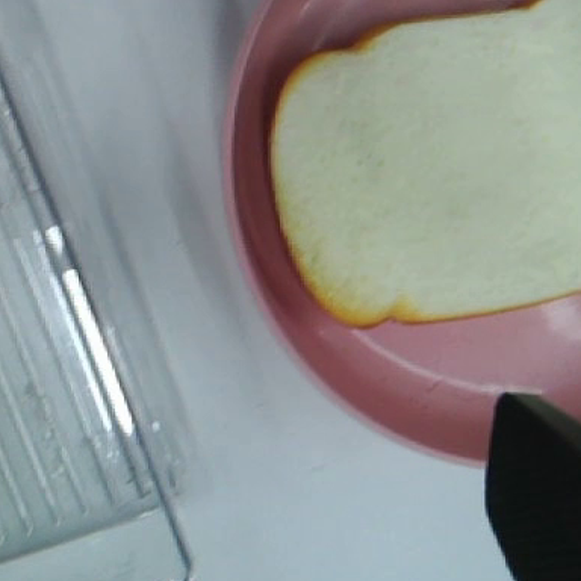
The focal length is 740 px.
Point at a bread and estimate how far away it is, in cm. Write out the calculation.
Pixel: (469, 165)
Endpoints: (443, 19), (497, 310)
Size in pixels = √((497 − 443)² + (310 − 19)²) = 296 px
Real size ≈ 9.8 cm
Depth = focal length × real size ÷ size in pixels = 740 × 9.8 ÷ 296 = 24.5 cm
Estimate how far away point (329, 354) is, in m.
0.262
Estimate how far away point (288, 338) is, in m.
0.245
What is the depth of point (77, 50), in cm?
25.6
